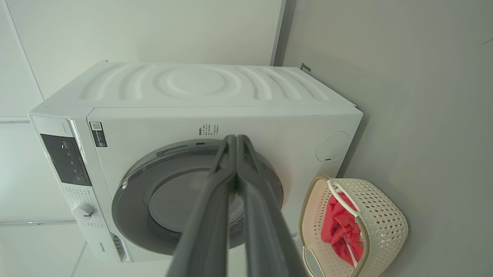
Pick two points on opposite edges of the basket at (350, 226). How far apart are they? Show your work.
Actual size ≈ 28.2 cm
Endpoints: (299, 226), (408, 226)
Size in the image = 408 - 299 = 109 px
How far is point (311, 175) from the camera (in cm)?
60.8
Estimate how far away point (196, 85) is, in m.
0.617
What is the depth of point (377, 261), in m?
0.419
